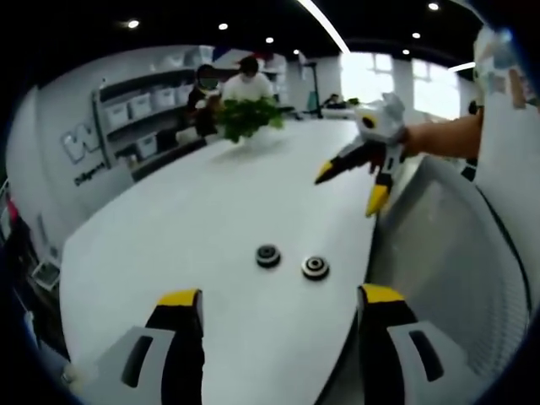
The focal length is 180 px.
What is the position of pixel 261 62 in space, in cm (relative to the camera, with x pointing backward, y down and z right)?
(-280.8, -297.0, -27.9)

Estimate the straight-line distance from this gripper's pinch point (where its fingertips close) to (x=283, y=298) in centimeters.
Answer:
15.0

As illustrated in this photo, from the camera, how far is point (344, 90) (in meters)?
3.82

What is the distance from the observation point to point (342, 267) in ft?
0.89

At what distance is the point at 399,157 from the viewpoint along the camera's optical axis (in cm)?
22.6

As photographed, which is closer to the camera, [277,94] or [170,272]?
[170,272]

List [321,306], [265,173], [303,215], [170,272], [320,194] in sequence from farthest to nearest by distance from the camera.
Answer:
[265,173] > [320,194] > [303,215] > [170,272] > [321,306]

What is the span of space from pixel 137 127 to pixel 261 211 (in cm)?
242.8

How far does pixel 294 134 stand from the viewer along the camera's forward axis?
3.736 ft

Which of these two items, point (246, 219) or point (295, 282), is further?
point (246, 219)

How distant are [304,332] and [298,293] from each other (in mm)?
65

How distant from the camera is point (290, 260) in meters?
0.30

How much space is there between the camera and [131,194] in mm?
709

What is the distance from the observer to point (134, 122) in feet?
4.87

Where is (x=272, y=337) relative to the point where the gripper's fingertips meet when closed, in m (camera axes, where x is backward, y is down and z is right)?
(-0.077, 0.115, -0.008)

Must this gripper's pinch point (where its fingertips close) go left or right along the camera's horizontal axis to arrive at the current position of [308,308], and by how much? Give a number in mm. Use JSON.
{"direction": "right", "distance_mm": 43}

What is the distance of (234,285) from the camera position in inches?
10.64

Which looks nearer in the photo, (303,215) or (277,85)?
(303,215)

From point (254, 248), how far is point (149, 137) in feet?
7.45

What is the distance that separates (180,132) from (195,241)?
2.30m

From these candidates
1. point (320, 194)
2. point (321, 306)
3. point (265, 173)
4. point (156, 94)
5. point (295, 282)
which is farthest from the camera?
point (156, 94)

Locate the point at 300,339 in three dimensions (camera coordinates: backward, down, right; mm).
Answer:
(-186, 173, 33)

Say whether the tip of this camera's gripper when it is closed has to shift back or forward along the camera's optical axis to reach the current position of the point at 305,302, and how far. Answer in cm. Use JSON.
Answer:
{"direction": "forward", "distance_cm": 11.7}

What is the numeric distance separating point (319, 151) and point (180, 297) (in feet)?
2.62

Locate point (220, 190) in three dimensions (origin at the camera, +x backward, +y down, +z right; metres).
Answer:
(-0.566, -0.055, -0.179)

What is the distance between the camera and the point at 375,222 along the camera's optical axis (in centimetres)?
34.9

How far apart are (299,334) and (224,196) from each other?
0.43 meters
